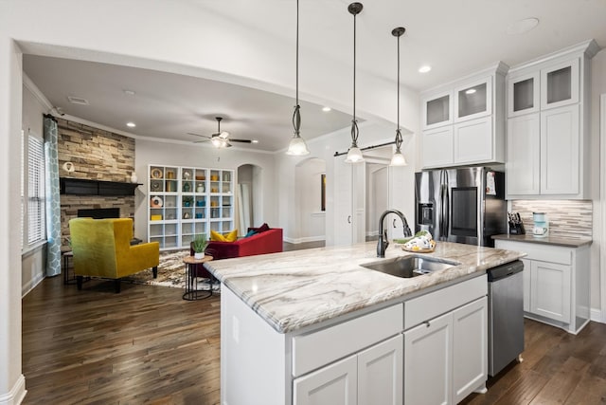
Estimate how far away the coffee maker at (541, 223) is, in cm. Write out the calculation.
Endpoints: (540, 212), (540, 237)
True size ≈ 28.9 cm
Apparent size = 237 - 212 = 25 px
Focal length ≈ 280 px
Depth = focal length * true size / apparent size = 280 * 28.9 / 25 = 323.7 cm
